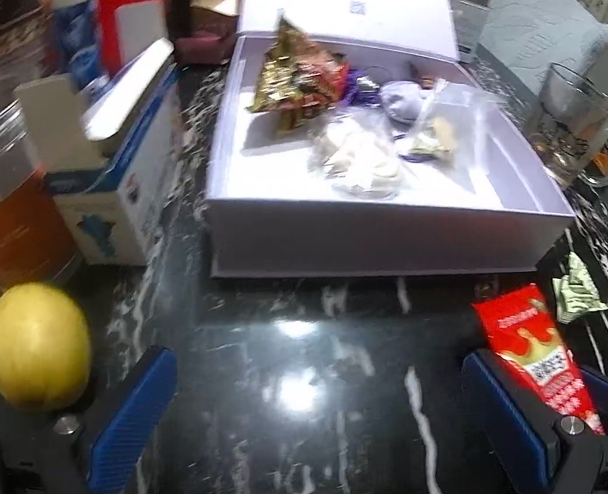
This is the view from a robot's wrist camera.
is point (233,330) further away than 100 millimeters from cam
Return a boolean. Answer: true
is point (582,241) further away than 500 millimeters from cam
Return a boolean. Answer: false
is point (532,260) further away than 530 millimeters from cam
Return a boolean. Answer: false
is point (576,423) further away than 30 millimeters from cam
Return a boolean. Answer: true
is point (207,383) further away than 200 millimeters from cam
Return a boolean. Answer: false
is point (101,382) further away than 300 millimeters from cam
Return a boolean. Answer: false
